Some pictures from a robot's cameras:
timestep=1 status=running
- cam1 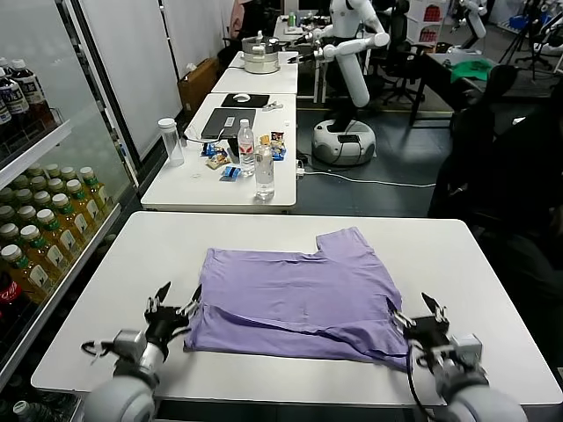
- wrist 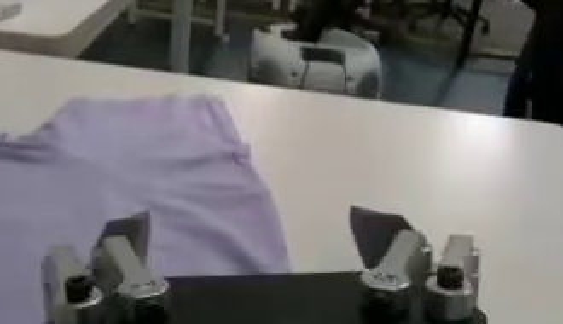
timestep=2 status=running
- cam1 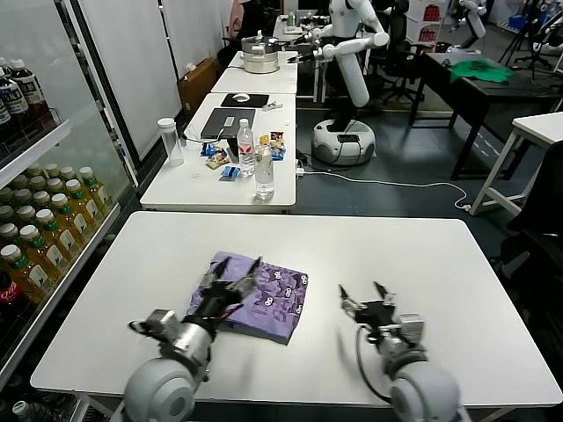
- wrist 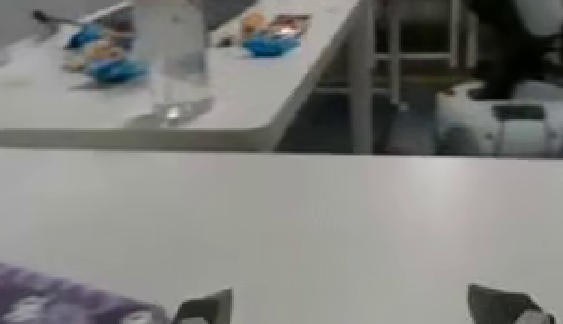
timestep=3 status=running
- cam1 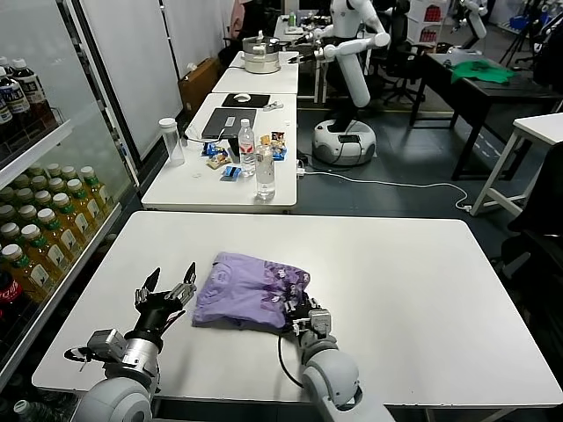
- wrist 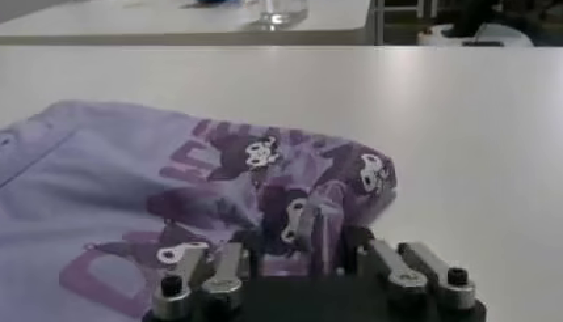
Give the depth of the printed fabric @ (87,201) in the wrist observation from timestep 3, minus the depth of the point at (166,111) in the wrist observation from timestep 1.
-0.278 m
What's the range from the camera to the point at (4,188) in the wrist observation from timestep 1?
Approximately 0.405 m
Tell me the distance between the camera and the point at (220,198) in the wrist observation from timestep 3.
Approximately 0.246 m
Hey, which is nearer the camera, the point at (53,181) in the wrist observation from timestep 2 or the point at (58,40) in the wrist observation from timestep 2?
The point at (53,181) in the wrist observation from timestep 2
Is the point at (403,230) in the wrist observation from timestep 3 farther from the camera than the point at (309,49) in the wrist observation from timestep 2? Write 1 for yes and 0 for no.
0
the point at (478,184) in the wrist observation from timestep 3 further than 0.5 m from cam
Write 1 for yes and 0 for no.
0
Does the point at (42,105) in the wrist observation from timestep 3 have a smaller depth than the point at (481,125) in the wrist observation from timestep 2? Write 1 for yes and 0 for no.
1
